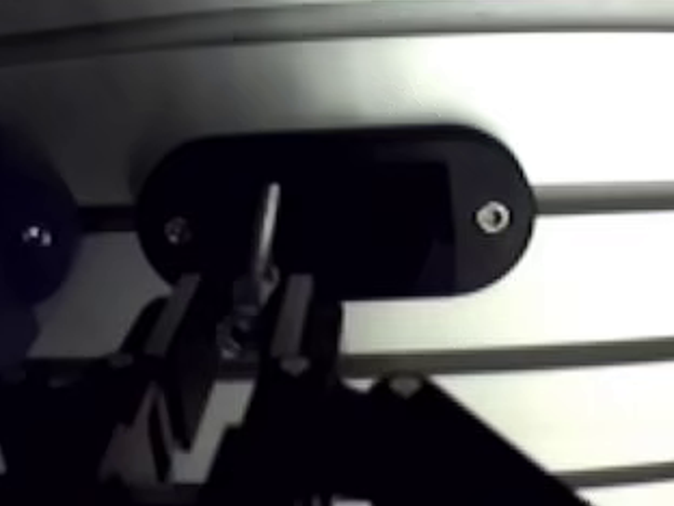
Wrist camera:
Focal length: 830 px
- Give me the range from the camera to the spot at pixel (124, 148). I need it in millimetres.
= 216
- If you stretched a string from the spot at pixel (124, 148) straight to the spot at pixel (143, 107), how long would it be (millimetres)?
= 13
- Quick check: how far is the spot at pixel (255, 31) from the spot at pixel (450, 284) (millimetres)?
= 82
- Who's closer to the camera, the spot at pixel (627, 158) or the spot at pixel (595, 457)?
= spot at pixel (627, 158)
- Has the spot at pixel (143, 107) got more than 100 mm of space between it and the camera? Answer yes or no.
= yes
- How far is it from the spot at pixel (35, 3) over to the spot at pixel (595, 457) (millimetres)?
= 215
